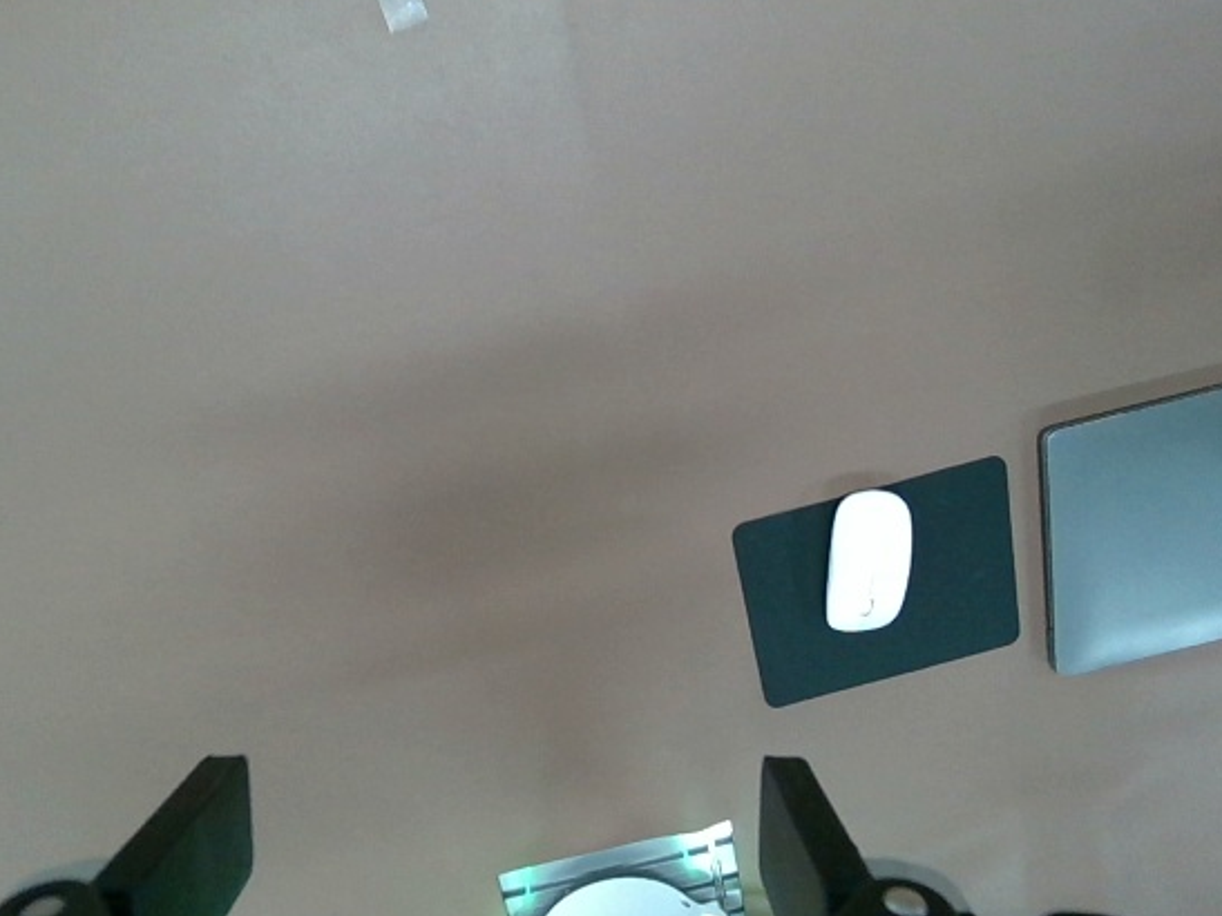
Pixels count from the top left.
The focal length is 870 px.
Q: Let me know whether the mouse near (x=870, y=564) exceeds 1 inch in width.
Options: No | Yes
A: Yes
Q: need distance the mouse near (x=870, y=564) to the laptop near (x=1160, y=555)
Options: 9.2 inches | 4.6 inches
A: 9.2 inches
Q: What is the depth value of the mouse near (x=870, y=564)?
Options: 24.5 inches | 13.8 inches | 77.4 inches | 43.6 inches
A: 24.5 inches
